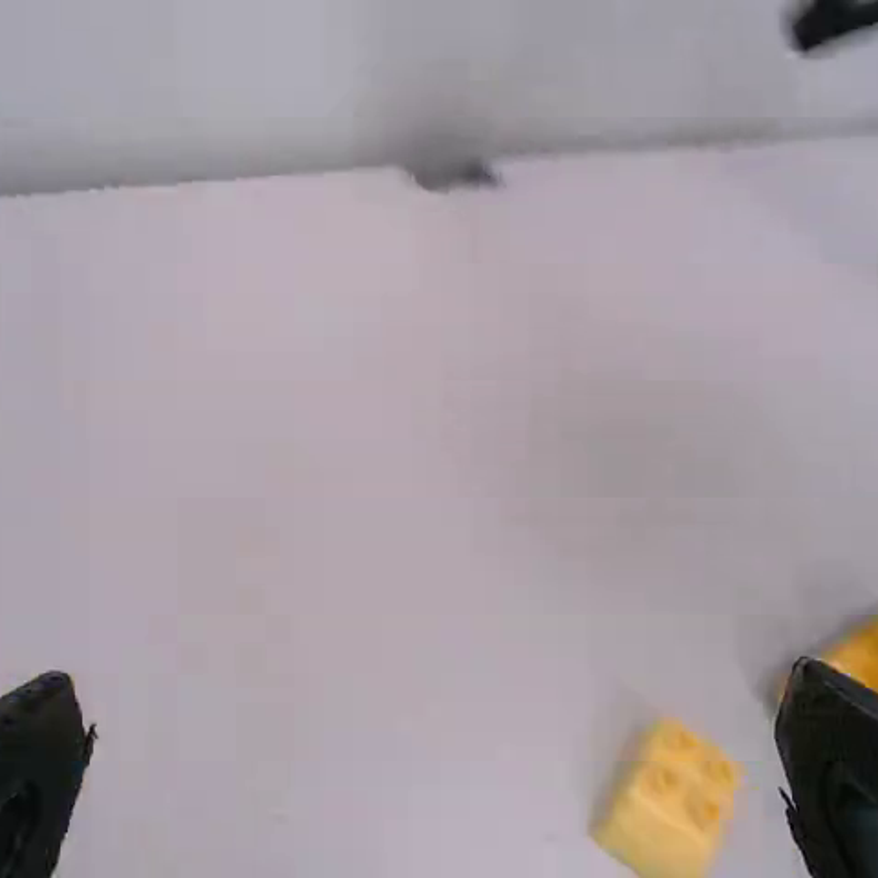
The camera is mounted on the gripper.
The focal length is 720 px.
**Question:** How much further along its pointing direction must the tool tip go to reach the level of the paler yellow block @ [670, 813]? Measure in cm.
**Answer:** 9.0

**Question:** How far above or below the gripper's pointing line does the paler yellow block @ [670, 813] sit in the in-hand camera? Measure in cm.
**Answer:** down: 14.4

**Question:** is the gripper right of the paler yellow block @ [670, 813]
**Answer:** Nope.

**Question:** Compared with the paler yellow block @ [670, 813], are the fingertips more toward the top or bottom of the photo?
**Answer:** Top.

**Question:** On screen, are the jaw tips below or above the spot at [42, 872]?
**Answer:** Above.

